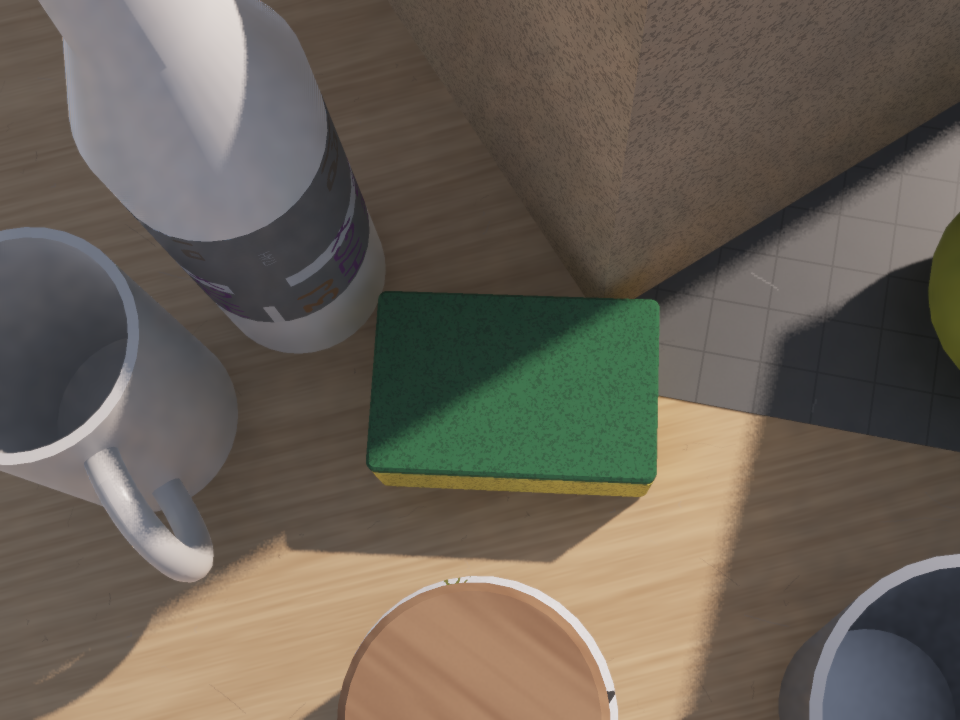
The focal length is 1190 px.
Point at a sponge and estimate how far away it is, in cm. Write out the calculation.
Pixel: (515, 393)
Opposite edges: (371, 389), (657, 398)
Size in the image = √((657 − 371)² + (398 − 389)²) = 286 px
Real size ≈ 8.9 cm
Distance = focal length × real size / size in the image = 1190 × 8.9 / 286 = 37.0 cm
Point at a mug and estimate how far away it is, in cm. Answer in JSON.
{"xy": [144, 413], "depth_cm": 32.8}
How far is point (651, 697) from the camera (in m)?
0.382
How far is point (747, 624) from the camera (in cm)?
38.6
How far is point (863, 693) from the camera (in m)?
0.375
